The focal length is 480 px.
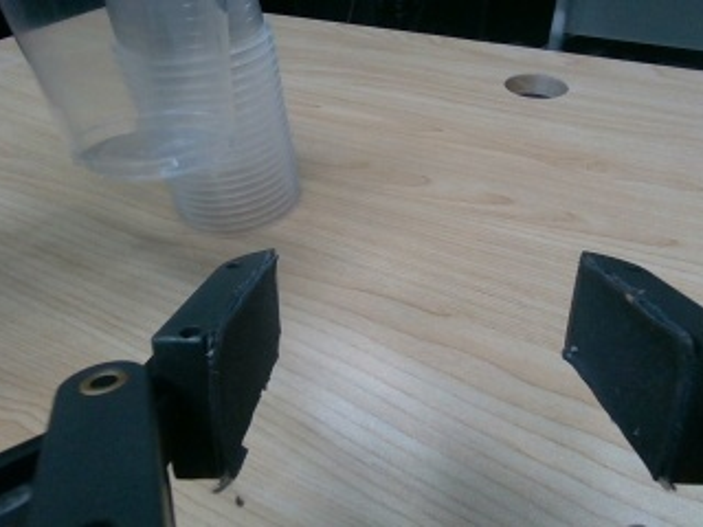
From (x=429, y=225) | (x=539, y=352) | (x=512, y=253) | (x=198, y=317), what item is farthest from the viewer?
(x=429, y=225)

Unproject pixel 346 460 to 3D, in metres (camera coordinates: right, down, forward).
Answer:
(-0.002, 0.067, 0.163)

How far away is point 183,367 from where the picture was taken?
7.1 cm

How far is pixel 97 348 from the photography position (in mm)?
206

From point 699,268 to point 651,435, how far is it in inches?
7.30

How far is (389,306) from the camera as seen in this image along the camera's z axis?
213 millimetres

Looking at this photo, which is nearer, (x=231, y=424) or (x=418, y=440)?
(x=231, y=424)

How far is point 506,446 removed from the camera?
0.529 ft

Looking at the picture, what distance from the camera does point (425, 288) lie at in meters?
0.219

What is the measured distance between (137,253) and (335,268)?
104mm

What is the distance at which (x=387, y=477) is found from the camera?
0.515 ft

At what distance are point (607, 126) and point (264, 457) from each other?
307 millimetres

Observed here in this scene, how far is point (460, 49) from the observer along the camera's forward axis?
446 millimetres

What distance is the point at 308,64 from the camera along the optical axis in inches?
17.09

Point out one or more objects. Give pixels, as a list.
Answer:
- held cup [121, 99]

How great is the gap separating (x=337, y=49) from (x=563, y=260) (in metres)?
0.332

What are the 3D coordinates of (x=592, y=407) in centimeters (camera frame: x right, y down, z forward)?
(8.8, 5.3, 16.9)

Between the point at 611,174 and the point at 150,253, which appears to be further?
the point at 611,174
